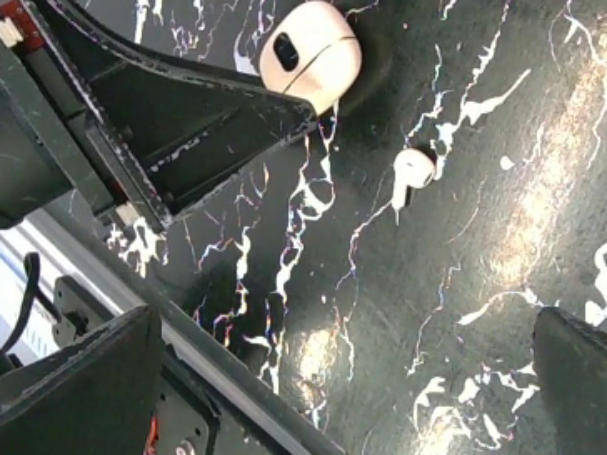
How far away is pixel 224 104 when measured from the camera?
27.2cm

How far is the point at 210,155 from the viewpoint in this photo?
0.907ft

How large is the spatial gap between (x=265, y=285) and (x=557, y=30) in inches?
8.55

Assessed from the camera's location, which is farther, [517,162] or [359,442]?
[359,442]

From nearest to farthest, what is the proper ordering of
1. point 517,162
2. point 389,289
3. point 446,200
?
point 517,162
point 446,200
point 389,289

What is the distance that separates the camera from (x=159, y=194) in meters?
0.27

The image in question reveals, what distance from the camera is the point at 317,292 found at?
14.18 inches

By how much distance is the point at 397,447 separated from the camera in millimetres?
344

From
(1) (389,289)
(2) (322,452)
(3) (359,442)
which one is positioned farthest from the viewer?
(2) (322,452)

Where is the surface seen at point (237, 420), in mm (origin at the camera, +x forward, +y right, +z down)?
(432, -43, 127)

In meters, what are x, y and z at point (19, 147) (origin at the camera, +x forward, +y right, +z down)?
(0.263, -0.111, -0.031)

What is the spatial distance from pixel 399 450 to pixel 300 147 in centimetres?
16.9

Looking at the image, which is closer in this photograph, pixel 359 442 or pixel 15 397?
pixel 15 397

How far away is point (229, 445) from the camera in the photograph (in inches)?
17.51

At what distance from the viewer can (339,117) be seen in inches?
12.75

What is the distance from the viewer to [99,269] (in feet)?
1.69

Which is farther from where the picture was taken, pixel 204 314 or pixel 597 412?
pixel 204 314

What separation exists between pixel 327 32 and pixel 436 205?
0.302 ft

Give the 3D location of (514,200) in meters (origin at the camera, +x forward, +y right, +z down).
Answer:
(0.269, 0.089, -0.011)

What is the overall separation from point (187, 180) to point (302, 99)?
6.1 cm

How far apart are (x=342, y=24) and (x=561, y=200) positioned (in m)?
0.12

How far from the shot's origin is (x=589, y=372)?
0.355 ft

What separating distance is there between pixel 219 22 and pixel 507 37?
6.86 inches
